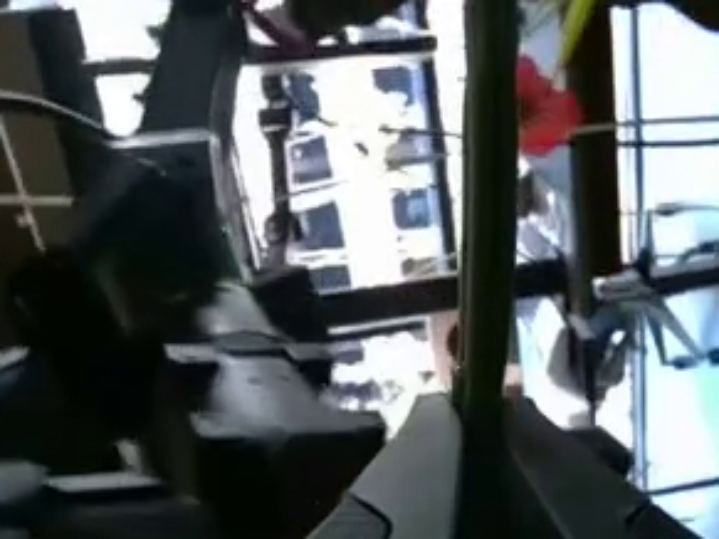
> Does the surface at (x=218, y=280) or the surface at (x=549, y=231) sit farther from the camera?
surface at (x=549, y=231)
> How far away from the viewer does the surface at (x=221, y=30) sit (cm)? Leave out the unit.
38.5
> How far is the surface at (x=483, y=374) from where the picture was taken (cm)? Leave out the unit.
9.6
> Estimate depth: the surface at (x=129, y=231). Answer in cm. Leave out the unit.
28.1
> If you measured from the camera, would the surface at (x=683, y=446) or the surface at (x=109, y=307) be closer?
surface at (x=109, y=307)
> how far between the surface at (x=109, y=307) and the surface at (x=218, y=280)
Answer in cm. Leave out the unit.
3.7
